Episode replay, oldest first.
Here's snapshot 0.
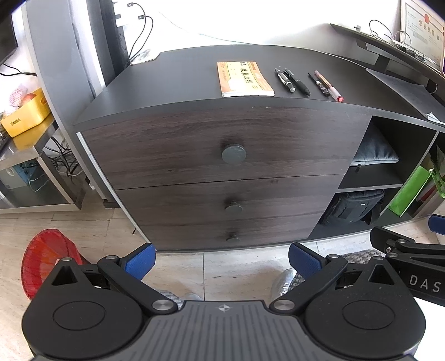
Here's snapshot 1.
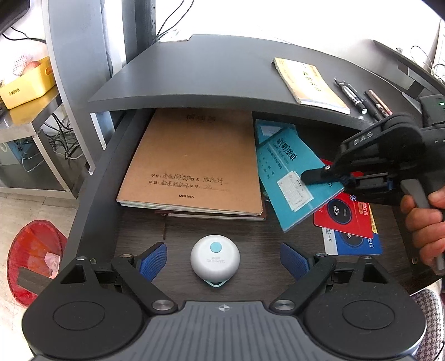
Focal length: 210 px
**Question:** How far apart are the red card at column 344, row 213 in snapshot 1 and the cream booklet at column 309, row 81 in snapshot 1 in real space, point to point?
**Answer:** Around 9.6in, point to point.

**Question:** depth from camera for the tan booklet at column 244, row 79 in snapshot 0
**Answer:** Approximately 14.5in.

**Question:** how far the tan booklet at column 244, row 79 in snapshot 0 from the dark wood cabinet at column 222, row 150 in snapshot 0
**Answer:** Roughly 6.1in.

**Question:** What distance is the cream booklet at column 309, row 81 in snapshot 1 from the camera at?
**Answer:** Somewhere near 11.5in.

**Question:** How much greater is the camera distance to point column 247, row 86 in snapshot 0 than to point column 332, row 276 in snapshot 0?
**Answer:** by 10.4in

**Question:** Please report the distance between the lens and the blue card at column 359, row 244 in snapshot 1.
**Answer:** Looks like 11.7in.

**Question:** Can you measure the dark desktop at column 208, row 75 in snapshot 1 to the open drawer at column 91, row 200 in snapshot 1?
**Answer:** roughly 9.5in

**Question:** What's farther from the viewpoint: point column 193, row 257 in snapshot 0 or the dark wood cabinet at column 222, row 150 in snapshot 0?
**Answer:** Point column 193, row 257 in snapshot 0 sits farther back.

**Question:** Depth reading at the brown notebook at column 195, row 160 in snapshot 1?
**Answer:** Approximately 12.4in.

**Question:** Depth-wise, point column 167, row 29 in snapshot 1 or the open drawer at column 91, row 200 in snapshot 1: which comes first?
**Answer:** Closer: the open drawer at column 91, row 200 in snapshot 1

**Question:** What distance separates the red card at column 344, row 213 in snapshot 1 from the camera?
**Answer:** About 13.1in from the camera.

